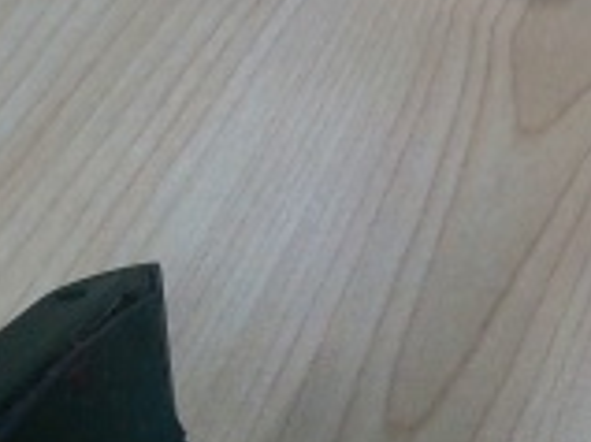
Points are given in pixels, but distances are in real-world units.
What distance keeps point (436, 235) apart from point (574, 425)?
0.038 meters

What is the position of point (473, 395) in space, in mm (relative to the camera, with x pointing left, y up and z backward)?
(-26, -25, -113)

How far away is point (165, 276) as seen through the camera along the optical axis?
0.132 m

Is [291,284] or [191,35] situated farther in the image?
[191,35]

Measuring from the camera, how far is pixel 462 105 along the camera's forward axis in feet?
0.472

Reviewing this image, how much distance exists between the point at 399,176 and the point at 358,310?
1.03 inches

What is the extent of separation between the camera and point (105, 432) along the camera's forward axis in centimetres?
8.2

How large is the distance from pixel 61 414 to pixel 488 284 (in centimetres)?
7.0

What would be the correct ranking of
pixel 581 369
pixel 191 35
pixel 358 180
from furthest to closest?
pixel 191 35 > pixel 358 180 > pixel 581 369

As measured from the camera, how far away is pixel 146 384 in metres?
0.091

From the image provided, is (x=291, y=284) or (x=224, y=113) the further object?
(x=224, y=113)

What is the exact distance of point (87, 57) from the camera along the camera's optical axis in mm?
162

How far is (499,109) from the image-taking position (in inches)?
5.60

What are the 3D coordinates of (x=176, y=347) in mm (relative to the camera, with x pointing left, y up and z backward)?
(17, -19, -125)

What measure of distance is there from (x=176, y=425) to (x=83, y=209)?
0.049 metres

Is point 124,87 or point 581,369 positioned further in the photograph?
point 124,87

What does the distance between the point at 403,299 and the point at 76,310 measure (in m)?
0.053

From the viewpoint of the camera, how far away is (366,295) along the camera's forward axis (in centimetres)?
12.5

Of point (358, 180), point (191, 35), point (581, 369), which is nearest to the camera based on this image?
point (581, 369)

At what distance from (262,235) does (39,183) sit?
0.040m

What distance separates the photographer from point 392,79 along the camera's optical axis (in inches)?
5.88

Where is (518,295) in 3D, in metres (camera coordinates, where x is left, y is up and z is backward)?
(-0.035, -0.011, -0.121)

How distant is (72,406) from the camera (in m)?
0.077
